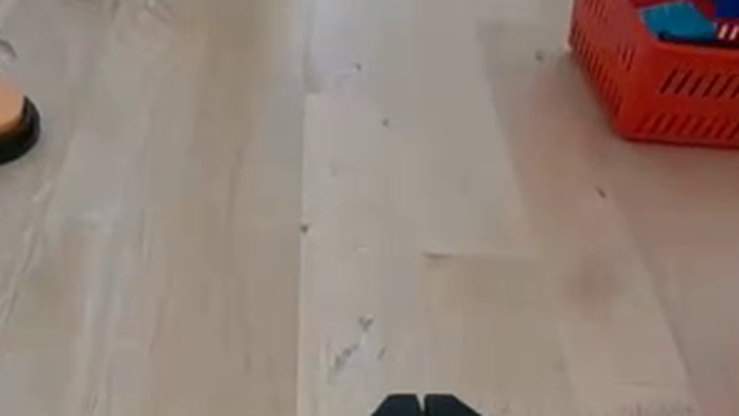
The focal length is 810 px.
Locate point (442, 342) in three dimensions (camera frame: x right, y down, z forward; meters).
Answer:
(0.025, 0.047, 0.275)

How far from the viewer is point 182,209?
0.303 m

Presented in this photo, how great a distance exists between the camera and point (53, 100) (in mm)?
341

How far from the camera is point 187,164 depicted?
1.064 ft

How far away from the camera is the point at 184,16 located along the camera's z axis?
0.412 m

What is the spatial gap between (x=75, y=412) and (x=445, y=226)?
0.158m

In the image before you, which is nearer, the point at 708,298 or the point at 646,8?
the point at 708,298

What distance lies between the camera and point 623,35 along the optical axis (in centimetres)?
37.9

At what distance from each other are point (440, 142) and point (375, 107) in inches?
1.40

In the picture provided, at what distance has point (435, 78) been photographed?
16.05 inches

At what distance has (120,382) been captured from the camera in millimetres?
239

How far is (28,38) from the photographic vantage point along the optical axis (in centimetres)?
37.2

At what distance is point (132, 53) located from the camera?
0.378 meters

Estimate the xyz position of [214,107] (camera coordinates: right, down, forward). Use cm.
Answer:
(-6.8, -4.3, 35.7)

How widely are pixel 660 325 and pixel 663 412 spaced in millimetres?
42

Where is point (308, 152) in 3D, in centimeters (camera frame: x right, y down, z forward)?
(-2.6, -2.3, 34.4)

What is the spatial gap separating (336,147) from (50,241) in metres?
0.126

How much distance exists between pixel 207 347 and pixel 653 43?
0.233m

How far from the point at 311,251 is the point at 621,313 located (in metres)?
0.118

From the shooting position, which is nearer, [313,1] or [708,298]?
[708,298]

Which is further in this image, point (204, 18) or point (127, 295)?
point (204, 18)

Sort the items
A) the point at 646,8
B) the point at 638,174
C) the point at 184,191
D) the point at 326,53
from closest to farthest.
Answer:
the point at 184,191 → the point at 638,174 → the point at 326,53 → the point at 646,8

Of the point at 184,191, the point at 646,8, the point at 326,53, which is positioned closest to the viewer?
the point at 184,191
